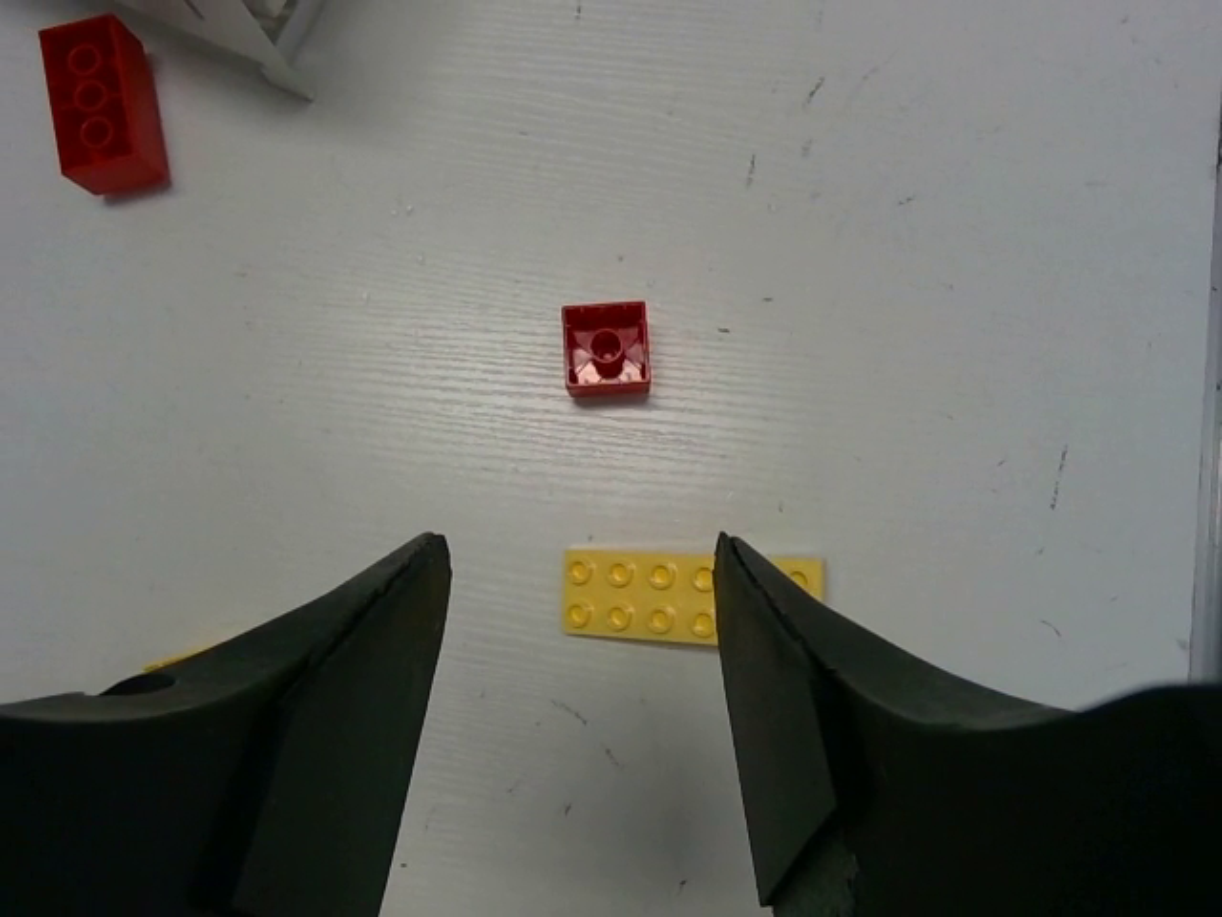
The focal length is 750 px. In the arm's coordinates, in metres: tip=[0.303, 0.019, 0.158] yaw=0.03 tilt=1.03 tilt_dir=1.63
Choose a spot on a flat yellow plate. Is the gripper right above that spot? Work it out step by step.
Flat yellow plate: at (659, 597)
Spot straight below the gripper: (610, 564)
Offset right in the image ≈ 0.018 m
Offset up in the image ≈ -0.012 m
Image right, in the arm's axes = (cos(yaw), sin(yaw)) = (cos(0.03), sin(0.03)) = (1.000, 0.030)
Image up, in the arm's axes = (-sin(yaw), cos(yaw)) = (-0.030, 1.000)
Move = offset right × image right + offset up × image up = 0.018 × (1.000, 0.030) + (-0.012) × (-0.030, 1.000) = (0.018, -0.011) m
Target = tip + move = (0.303, 0.019) + (0.018, -0.011) = (0.321, 0.008) m
Distance to move = √(0.018² + (-0.011)²) = 0.021 m
Lined up (within 0.02 m)? 0.021 ≥ 0.02, so no
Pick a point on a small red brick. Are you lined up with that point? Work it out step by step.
Small red brick: at (608, 350)
Spot straight below the gripper: (610, 564)
Offset right in the image ≈ -0.003 m
Offset up in the image ≈ 0.081 m
Image right, in the arm's axes = (cos(yaw), sin(yaw)) = (cos(0.03), sin(0.03)) = (1.000, 0.030)
Image up, in the arm's axes = (-sin(yaw), cos(yaw)) = (-0.030, 1.000)
Move = offset right × image right + offset up × image up = -0.003 × (1.000, 0.030) + 0.081 × (-0.030, 1.000) = (-0.005, 0.081) m
Target = tip + move = (0.303, 0.019) + (-0.005, 0.081) = (0.298, 0.100) m
Distance to move = √((-0.005)² + 0.081²) = 0.081 m
Lined up (within 0.02 m)? 0.081 ≥ 0.02, so no
